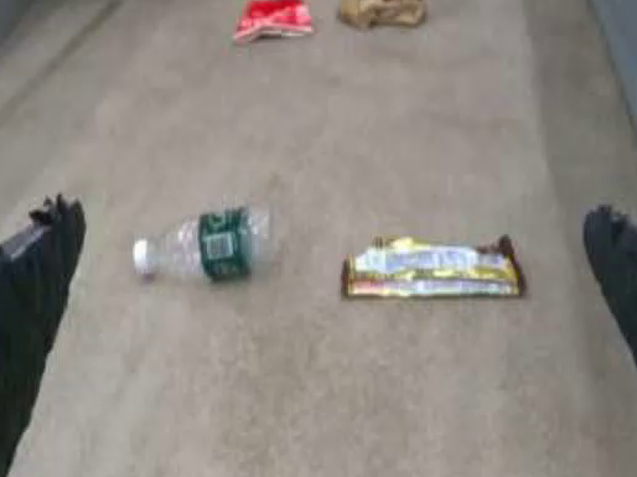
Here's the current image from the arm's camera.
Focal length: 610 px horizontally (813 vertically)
Q: Which one is farther, camera-wise: the bottle at (207, 243) or point (331, 43)?
A: Point (331, 43).
Q: what's the real distance point (337, 144) to point (523, 212)
Say it as you would aloud.
A: Twenty-nine centimetres.
Q: Farther one, point (337, 144) or point (140, 25)?
A: Point (140, 25).
Q: Checking: how far is point (543, 419) from my camera right now? Say it as you would aloud.
A: Sixty centimetres.
Q: Who's farther from the camera here, point (523, 212) or point (91, 115)?
A: Point (91, 115).
Q: Point (388, 82) is how far from the camera? Say it as you would aloud.
A: One hundred nine centimetres.
Q: Could you tell me how far apart the bottle at (207, 243) and point (140, 25) really are? Say it as you would aloud.
A: Seventy-nine centimetres.
Q: distance between point (388, 82) and point (543, 419)? Say it as you would aloud.
A: Sixty centimetres.
